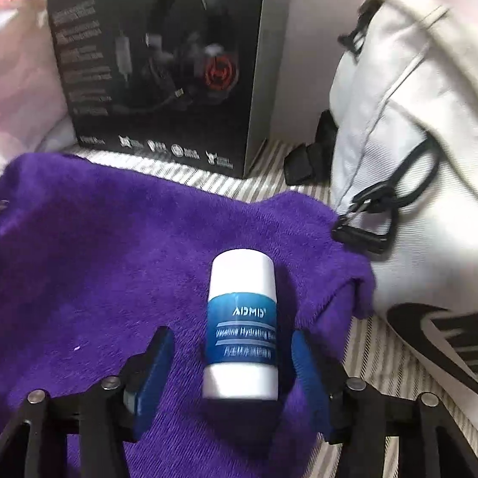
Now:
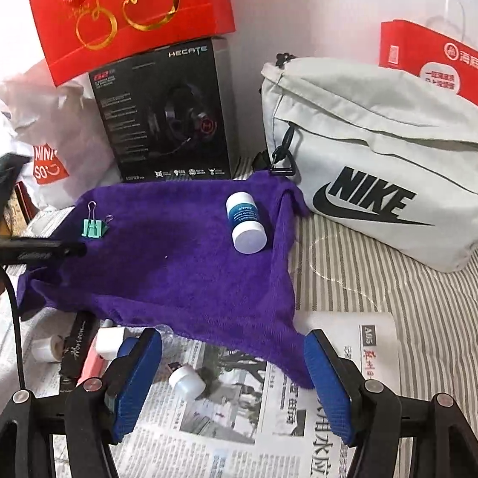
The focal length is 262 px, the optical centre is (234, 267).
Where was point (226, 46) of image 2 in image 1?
out of view
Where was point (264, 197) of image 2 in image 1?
[299, 265]
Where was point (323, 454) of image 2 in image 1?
out of view
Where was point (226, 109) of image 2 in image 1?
[265, 52]
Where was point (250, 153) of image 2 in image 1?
[287, 136]
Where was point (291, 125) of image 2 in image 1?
[426, 141]
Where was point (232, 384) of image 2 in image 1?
out of view
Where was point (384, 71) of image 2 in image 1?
out of view
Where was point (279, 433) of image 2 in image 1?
out of view
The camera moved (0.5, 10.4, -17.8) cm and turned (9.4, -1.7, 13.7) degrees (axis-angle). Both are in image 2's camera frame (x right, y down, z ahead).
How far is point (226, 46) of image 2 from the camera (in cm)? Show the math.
Match in image 1: out of view, so can't triangulate
Depth by eye ≈ 30.6 cm
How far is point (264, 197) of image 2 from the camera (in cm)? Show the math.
Match in image 1: (299, 265)
Lens distortion: small
Without the rotation = (299, 265) rotated by (-9.4, 1.7, -13.7) degrees = (311, 291)
Disparity in y = 291 - 197 = 94 px
Pixels from centre = 291 - 267 = 24 px
Depth = (focal length × move down - pixels from centre × move ahead) / disparity = (262 × 10.4 - 24 × (-17.8)) / 94 = (2724.8 - (-427.2)) / 94 = 3152 / 94 = 33.5 cm
